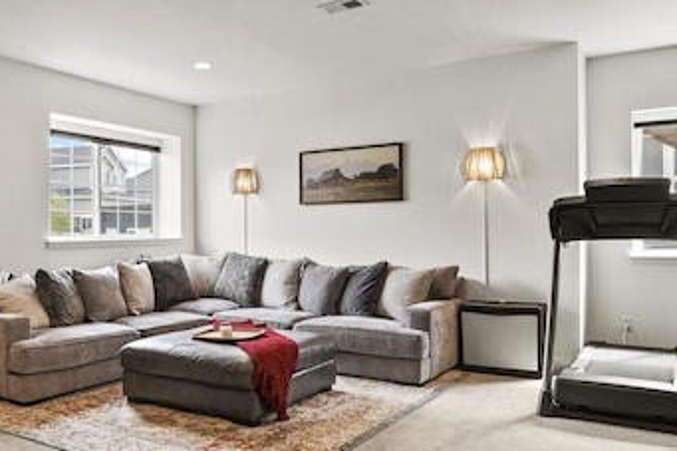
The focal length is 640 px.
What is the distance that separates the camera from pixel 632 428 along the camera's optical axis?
4.11 m

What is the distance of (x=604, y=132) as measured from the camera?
6073 mm

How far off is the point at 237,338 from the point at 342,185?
9.47 ft

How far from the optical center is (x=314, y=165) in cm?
678

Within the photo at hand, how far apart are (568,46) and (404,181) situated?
177cm

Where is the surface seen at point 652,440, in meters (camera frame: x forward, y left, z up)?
(3.90, -1.72, -1.21)

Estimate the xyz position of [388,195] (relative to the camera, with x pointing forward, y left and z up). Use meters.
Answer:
(6.43, -0.45, 0.29)

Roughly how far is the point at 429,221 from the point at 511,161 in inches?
34.8

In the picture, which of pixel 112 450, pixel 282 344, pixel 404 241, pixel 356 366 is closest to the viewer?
pixel 112 450

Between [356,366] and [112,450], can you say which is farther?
[356,366]

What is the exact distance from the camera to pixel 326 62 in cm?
592

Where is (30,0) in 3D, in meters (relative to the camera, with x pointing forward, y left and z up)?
(3.92, 2.00, 1.46)

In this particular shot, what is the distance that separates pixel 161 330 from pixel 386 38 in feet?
9.91

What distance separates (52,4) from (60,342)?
7.53 ft

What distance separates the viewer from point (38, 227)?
542cm

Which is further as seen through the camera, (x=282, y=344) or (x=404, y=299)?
(x=404, y=299)

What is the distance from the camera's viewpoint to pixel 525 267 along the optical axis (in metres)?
5.87

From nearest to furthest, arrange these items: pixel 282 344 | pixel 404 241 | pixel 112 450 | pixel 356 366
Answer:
1. pixel 112 450
2. pixel 282 344
3. pixel 356 366
4. pixel 404 241

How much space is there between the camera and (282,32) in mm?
4951

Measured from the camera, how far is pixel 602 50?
19.3 ft

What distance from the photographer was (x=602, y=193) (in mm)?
4210

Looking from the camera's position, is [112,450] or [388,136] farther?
[388,136]

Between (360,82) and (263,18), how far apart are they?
2.10 meters
